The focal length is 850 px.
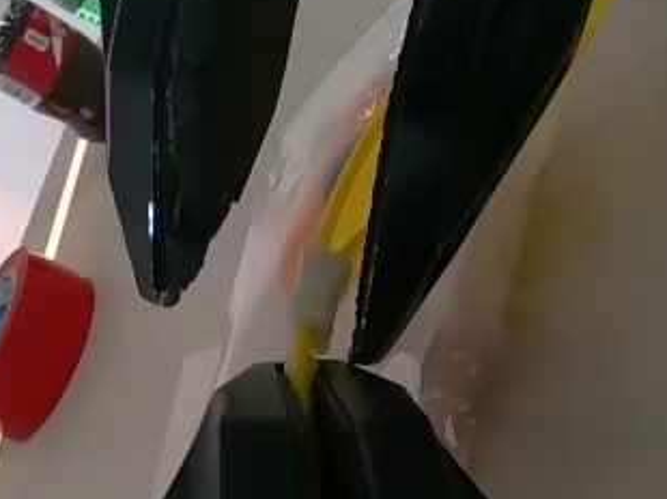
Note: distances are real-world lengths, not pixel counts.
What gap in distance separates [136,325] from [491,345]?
0.25 meters

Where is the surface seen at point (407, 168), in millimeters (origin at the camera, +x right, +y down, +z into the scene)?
(8, -9, 100)

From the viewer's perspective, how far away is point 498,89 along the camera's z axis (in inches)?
3.88

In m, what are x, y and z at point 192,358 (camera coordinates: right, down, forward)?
(-0.058, 0.045, 0.345)

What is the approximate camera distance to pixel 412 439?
0.241 ft

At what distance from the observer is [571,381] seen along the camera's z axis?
18.7cm

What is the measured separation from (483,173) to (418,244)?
0.035 feet

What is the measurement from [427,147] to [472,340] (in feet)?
0.41

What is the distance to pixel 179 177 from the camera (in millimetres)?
96

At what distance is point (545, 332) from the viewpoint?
0.20 metres

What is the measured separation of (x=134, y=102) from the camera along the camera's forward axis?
0.10 metres

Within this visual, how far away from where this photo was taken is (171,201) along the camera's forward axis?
9.6cm

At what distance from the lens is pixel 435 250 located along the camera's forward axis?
101mm

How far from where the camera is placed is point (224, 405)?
3.05 inches

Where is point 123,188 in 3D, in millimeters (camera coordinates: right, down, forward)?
(-24, -7, 97)

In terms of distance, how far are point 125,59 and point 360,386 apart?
0.05m
